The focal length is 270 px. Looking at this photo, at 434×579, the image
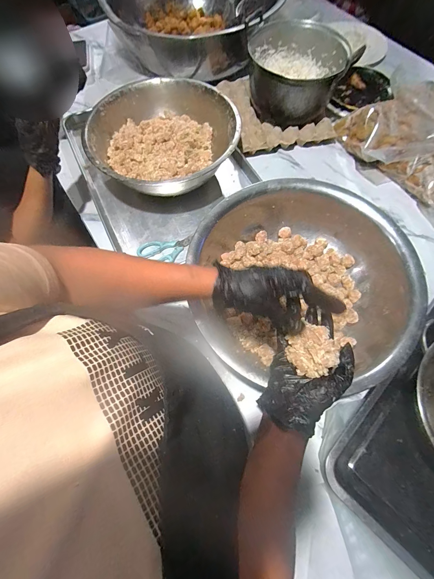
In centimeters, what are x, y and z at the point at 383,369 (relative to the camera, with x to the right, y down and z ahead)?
(25.1, 12.2, 40.9)

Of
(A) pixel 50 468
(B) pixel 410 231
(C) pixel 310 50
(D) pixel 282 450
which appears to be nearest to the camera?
(A) pixel 50 468

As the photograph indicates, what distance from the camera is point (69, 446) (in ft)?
0.48

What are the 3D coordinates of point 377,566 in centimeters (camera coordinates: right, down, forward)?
(22.9, 39.6, 38.7)

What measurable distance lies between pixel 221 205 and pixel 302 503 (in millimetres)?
545

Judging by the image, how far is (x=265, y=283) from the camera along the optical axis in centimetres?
33.4

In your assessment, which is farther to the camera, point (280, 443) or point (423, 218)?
point (423, 218)

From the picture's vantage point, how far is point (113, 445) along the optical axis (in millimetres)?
158

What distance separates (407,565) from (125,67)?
1.39 meters

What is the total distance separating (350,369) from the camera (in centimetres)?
34.3

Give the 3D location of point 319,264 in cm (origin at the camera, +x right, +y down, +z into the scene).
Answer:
(21.8, -5.2, 57.7)

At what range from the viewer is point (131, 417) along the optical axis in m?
0.17

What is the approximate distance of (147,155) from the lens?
26.38 inches

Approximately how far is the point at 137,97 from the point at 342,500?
947mm

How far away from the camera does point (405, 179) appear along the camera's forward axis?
0.67 meters

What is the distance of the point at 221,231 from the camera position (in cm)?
55.4

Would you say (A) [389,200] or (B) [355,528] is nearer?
(B) [355,528]

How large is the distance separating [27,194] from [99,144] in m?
0.22

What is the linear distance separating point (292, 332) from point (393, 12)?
218.9cm

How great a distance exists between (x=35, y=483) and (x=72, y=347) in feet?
0.23

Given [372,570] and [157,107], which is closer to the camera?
[372,570]

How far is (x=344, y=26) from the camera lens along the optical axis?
0.97m

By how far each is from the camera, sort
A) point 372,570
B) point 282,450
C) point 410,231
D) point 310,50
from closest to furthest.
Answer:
1. point 282,450
2. point 372,570
3. point 410,231
4. point 310,50
